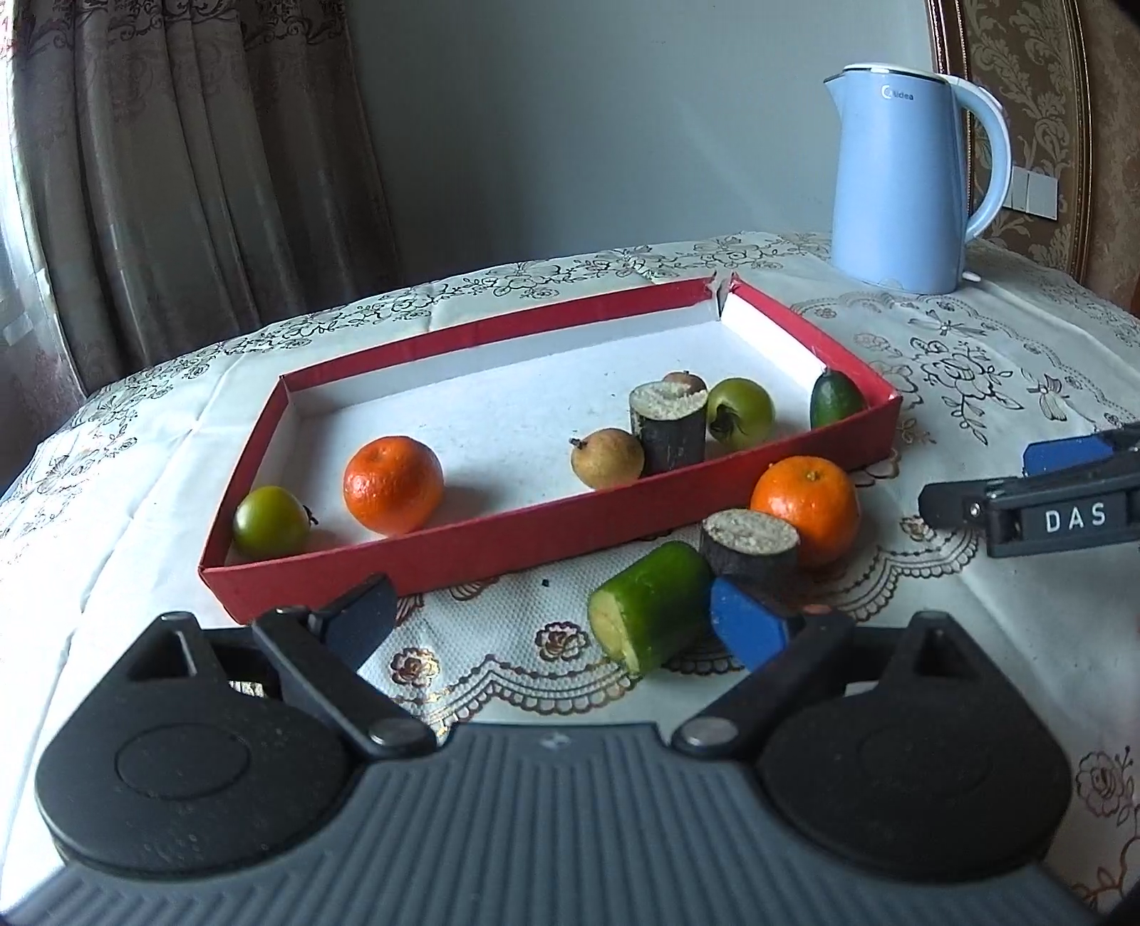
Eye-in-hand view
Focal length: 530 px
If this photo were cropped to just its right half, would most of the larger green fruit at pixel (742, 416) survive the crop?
yes
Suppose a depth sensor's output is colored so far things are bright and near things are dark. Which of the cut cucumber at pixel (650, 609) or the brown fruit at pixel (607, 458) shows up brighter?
the brown fruit
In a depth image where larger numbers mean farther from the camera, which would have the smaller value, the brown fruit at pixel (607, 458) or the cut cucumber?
the cut cucumber
